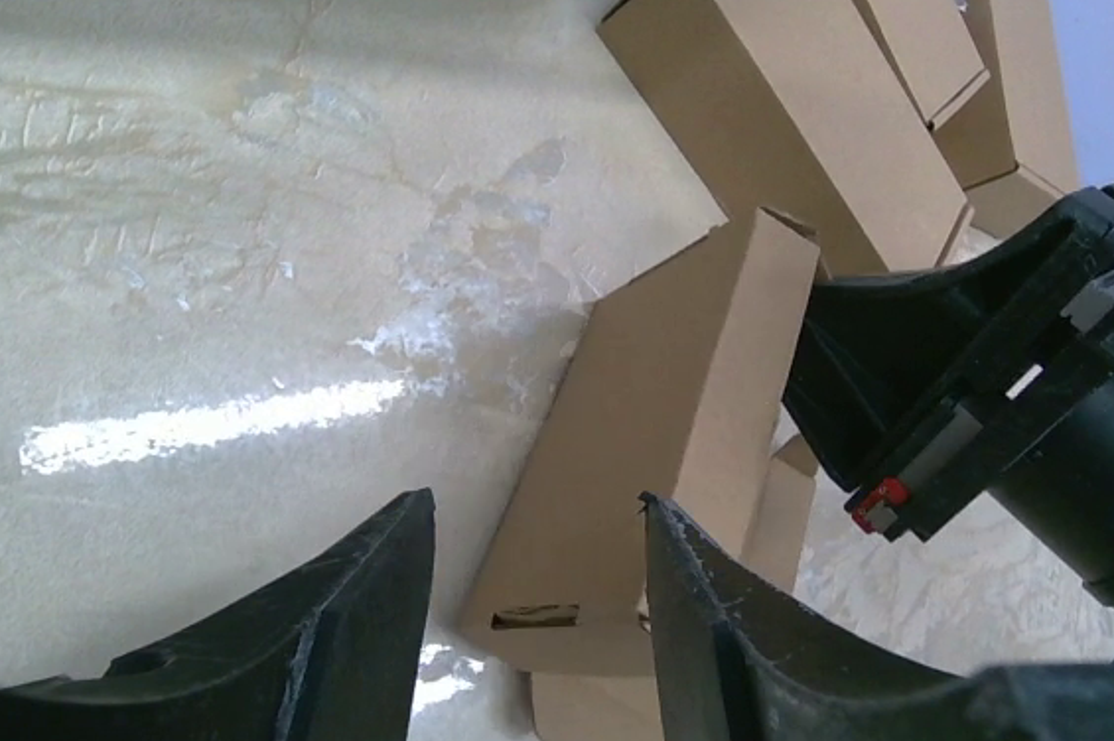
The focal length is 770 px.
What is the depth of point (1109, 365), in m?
0.158
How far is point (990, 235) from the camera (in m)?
0.503
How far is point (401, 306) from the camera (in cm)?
24.1
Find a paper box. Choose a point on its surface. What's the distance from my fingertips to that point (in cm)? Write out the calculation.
Where the fingertips would meet: at (537, 514), depth ≈ 14.8 cm
Paper box: at (671, 391), depth ≈ 20.7 cm
Forward = object depth - fingertip depth = 20.7 - 14.8 = 5.9 cm
Right of the fingertips ≈ 3.3 cm
Down from the fingertips ≈ -2.3 cm
Straight-line distance = sqrt(forward^2 + right^2 + down^2) = sqrt(5.9^2 + 3.3^2 + (-2.3)^2) = 7.1 cm
